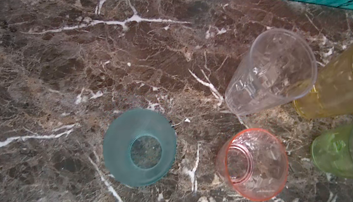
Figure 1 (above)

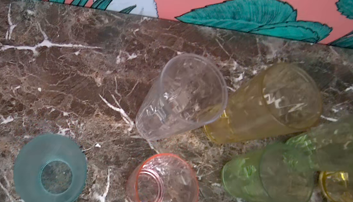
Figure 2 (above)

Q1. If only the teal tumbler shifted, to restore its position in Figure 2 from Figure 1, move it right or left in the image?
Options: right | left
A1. left

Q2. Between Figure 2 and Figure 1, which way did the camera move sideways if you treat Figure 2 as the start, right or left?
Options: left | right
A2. left

